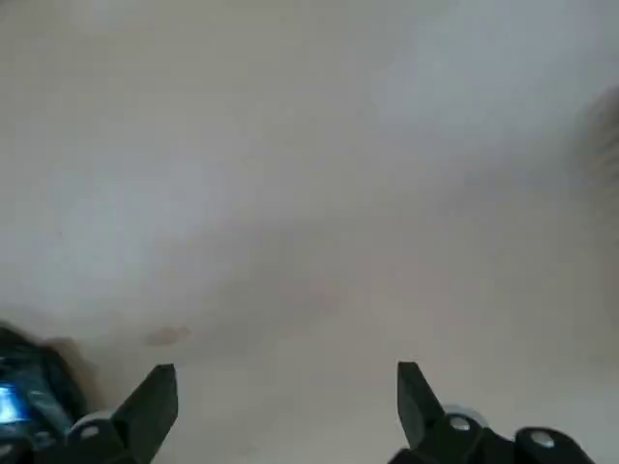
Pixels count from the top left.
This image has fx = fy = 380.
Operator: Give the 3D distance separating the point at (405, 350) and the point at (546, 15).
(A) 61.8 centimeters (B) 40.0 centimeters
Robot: (B)
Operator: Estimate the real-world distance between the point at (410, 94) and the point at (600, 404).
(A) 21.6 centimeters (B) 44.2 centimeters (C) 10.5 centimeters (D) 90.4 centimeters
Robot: (B)
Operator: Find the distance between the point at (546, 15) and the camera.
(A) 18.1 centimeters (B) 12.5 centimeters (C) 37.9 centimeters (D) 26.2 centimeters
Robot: (C)
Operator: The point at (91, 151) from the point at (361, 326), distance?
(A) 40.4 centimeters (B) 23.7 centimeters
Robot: (A)
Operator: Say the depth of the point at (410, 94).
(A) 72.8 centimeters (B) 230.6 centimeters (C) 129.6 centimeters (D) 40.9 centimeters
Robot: (D)
